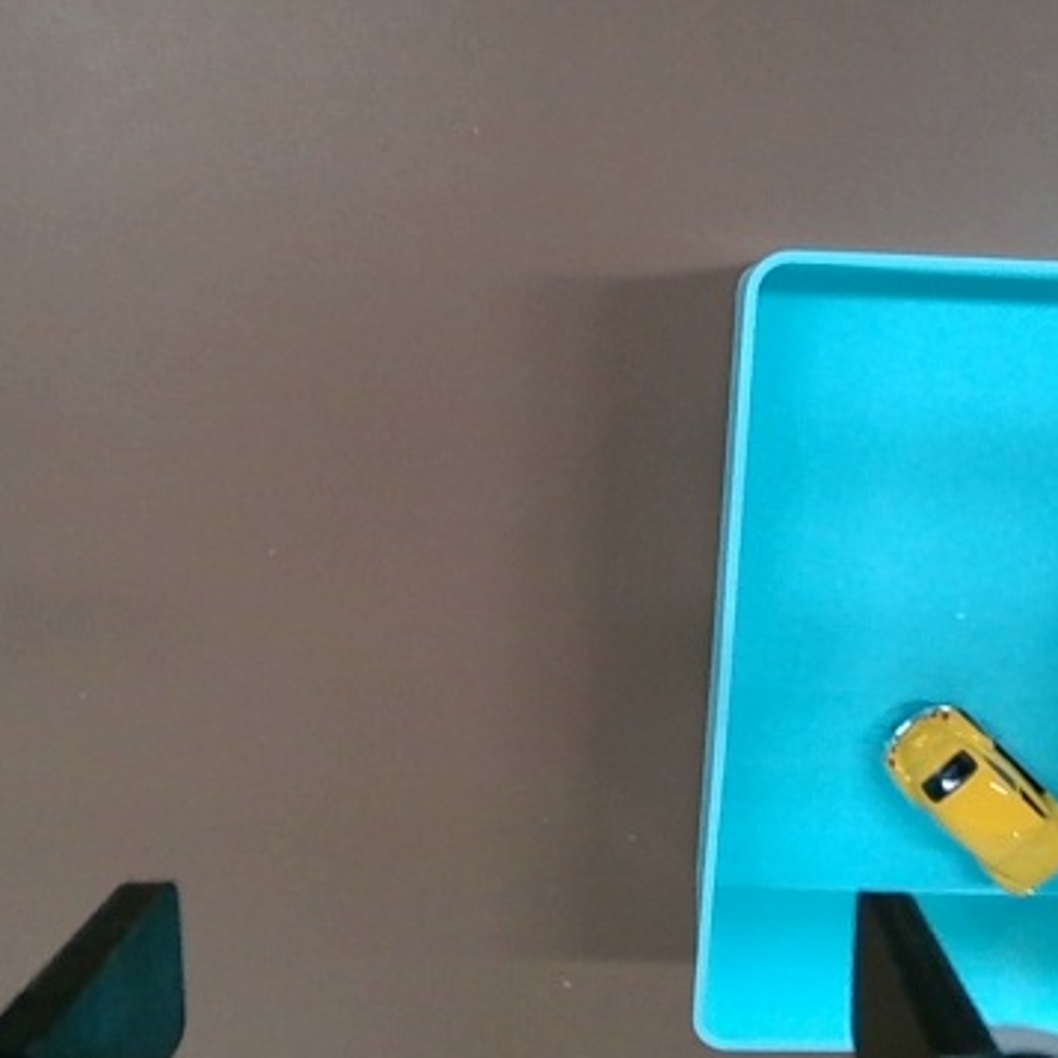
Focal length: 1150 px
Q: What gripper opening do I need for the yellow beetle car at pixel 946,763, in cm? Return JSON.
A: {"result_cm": 4.5}
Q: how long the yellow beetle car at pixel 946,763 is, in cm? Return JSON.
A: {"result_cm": 9.4}
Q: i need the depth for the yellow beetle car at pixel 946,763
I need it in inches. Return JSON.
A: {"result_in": 20.0}
